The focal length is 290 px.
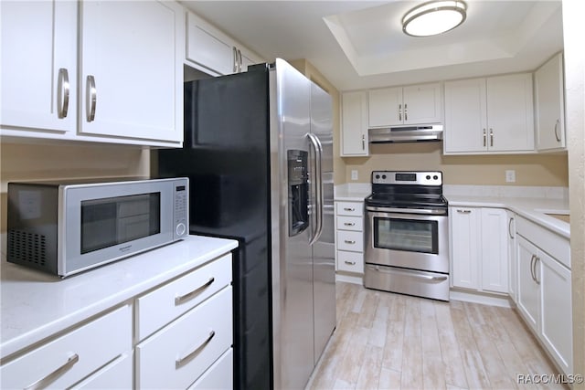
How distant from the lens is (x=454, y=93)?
3.05 m

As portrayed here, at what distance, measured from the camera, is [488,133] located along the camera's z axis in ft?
9.67

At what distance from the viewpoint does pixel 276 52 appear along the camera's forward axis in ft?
7.56

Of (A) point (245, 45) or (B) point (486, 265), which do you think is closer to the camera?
(A) point (245, 45)

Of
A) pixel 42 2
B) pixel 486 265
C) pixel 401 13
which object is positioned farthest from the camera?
pixel 486 265

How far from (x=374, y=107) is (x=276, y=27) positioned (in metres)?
1.77

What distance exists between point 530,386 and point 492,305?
1108 mm

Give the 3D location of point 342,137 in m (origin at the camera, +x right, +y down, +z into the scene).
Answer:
(0.60, -0.69, 3.55)

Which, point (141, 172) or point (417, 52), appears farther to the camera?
point (417, 52)

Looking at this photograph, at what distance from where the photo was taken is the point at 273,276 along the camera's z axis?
4.45 feet

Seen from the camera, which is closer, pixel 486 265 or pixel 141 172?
pixel 141 172

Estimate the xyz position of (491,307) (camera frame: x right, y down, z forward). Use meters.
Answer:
(1.77, 1.00, 2.62)

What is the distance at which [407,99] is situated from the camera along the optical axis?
3230mm

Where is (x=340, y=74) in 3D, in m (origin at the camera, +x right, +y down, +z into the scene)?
(0.47, -1.18, 2.87)

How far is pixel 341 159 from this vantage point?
12.0ft

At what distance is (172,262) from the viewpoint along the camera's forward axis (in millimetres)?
1101

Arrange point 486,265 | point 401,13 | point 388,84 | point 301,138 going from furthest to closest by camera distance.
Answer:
point 388,84, point 486,265, point 401,13, point 301,138

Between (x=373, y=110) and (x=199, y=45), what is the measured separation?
2.23 meters

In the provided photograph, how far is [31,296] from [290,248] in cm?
92

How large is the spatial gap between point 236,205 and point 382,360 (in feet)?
4.58

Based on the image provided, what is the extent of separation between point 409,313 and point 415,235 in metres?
0.73

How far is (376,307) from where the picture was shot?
2623mm

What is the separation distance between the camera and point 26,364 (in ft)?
2.11
